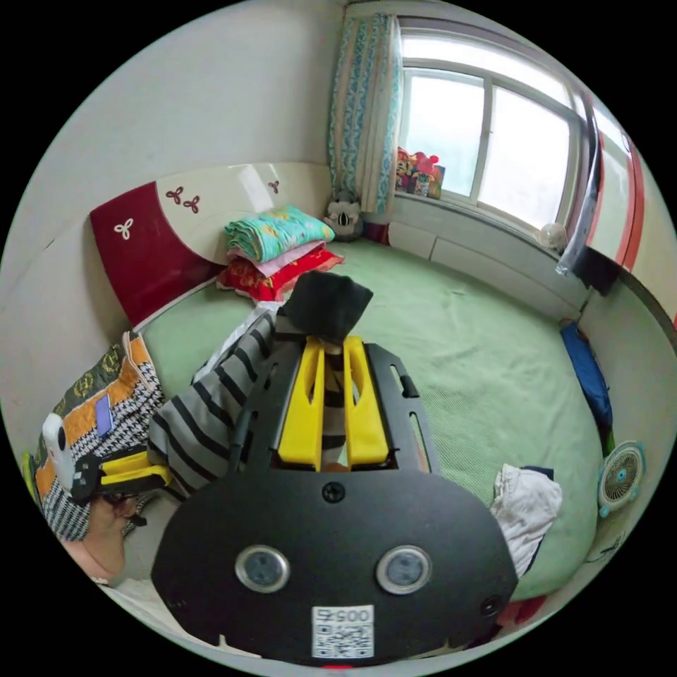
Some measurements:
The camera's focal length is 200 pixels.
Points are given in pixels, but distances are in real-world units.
The distance of point (467,428) from point (211,261) is about 127.4 cm.
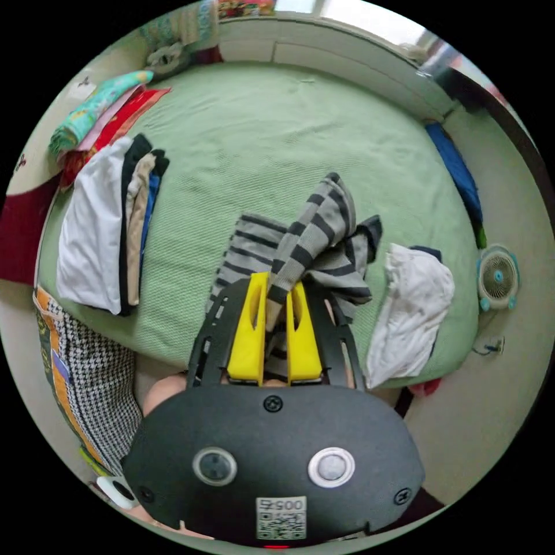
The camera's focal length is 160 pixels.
The distance of point (325,145) from point (400,357) is about 60.6 cm.
